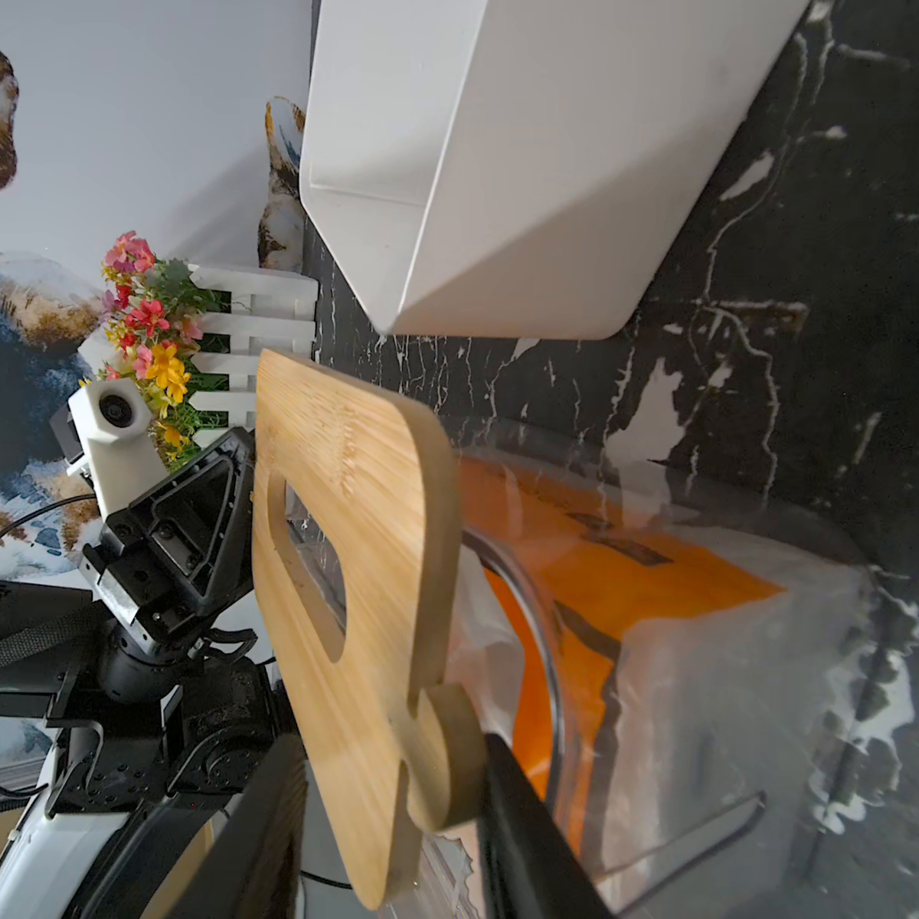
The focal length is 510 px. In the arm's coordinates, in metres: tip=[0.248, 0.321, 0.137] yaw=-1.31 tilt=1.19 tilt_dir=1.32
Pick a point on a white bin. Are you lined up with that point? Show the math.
White bin: pixel (551, 159)
Spot straight below the gripper: (787, 661)
Error right in the picture: about -0.019 m
Error up in the picture: about 0.126 m
Picture right, in the arm's axes = (cos(yaw), sin(yaw)) = (cos(-1.31), sin(-1.31)) = (0.258, -0.966)
Picture up, in the arm's axes = (-sin(yaw), cos(yaw)) = (0.966, 0.258)
Move = error right * picture right + error up * picture up = -0.019 * (0.258, -0.966) + 0.126 * (0.966, 0.258) = (0.117, 0.051) m
Goal = tip + move = (0.248, 0.321) + (0.117, 0.051) = (0.365, 0.372) m
Length of the move = sqrt(0.117^2 + 0.051^2) = 0.128 m
Lined up (within 0.02 m)? 0.128 >= 0.02, so no
